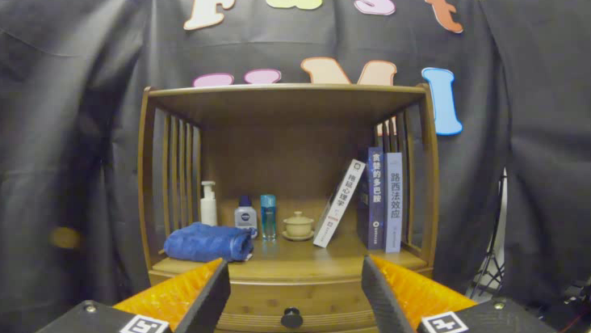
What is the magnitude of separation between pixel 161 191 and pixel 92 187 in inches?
9.92

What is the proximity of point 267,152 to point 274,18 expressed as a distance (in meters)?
0.662

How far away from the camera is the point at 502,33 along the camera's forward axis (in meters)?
0.928

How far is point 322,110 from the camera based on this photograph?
0.612 metres

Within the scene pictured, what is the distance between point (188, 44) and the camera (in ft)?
2.896

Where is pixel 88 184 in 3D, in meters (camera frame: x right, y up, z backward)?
(-0.658, -0.070, -0.649)

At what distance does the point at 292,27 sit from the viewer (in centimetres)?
92.3

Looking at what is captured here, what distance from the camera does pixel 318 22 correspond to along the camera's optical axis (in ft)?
3.070

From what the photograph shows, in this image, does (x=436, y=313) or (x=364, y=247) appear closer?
(x=436, y=313)

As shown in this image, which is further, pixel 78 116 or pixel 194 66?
pixel 194 66

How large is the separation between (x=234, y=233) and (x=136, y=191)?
0.469 m

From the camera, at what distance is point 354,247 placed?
61.1 centimetres

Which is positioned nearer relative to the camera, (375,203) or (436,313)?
(436,313)

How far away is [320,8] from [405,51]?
1.403ft

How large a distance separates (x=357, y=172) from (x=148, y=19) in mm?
1115

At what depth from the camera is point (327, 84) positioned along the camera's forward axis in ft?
1.512

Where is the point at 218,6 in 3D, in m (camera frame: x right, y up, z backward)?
(-0.343, 0.800, -0.923)

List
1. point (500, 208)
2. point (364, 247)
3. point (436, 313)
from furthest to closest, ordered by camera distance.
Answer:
point (500, 208), point (364, 247), point (436, 313)

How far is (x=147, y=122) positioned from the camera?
0.439 meters

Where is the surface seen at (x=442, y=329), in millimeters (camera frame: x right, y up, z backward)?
(49, -63, -62)

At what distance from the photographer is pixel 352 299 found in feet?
1.375

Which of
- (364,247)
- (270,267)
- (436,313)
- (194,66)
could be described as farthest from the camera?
(194,66)

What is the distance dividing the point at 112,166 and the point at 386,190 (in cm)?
84.7
